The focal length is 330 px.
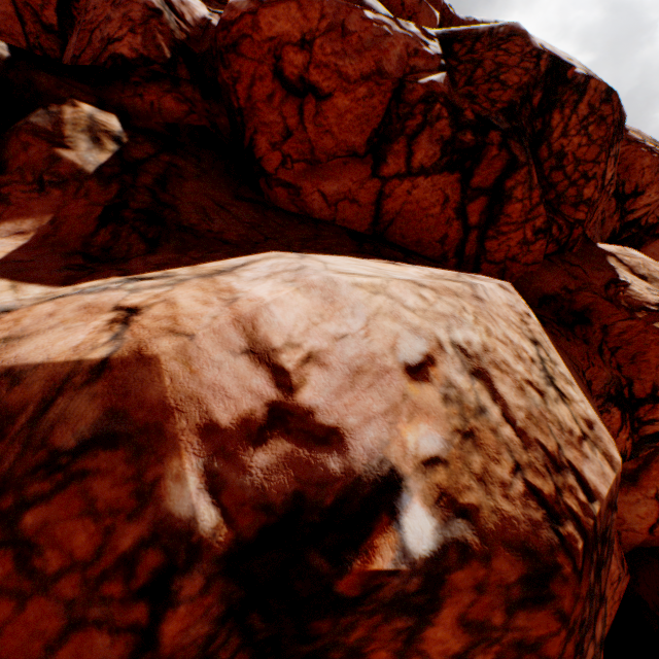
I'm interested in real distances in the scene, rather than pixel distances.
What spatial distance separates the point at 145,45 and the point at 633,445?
72.1ft

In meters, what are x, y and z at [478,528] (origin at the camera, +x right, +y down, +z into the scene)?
(1.37, 1.83, 3.03)

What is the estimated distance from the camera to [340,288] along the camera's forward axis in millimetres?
4602

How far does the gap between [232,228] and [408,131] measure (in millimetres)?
6333

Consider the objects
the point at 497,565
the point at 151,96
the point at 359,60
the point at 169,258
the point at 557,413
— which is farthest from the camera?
the point at 151,96

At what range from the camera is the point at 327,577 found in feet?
8.37

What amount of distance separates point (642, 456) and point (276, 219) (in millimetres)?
18493

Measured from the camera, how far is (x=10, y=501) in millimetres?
2572

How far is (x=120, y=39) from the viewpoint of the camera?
1034 cm

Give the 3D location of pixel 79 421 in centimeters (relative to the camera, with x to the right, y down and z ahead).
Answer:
(-212, 78, 279)

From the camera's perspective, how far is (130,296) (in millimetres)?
4289

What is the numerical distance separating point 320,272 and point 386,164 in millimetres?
6851

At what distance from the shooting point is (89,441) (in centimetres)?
270

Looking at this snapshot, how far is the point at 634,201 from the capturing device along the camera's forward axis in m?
20.8

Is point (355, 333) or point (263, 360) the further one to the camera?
point (355, 333)

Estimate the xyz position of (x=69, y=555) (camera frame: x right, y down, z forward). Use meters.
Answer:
(-1.87, 1.63, 2.38)

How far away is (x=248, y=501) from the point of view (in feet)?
8.68

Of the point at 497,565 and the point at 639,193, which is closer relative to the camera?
the point at 497,565

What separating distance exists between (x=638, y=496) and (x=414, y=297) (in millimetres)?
18546

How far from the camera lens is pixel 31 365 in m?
3.13

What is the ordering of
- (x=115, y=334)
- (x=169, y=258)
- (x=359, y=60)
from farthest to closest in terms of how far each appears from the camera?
(x=359, y=60) → (x=169, y=258) → (x=115, y=334)

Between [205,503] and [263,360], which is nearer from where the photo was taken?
[205,503]

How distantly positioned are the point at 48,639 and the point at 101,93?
13381mm
